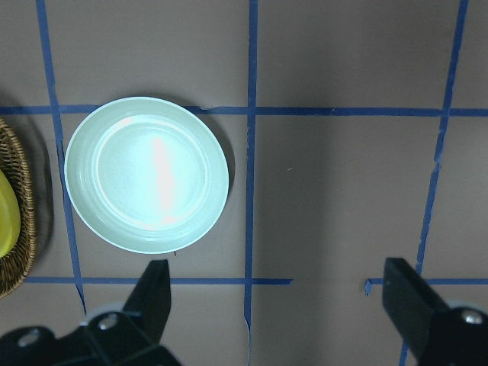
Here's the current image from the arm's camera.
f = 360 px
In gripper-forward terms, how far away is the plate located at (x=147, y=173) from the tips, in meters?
About 0.293 meters.

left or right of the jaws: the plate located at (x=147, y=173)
Should be left.

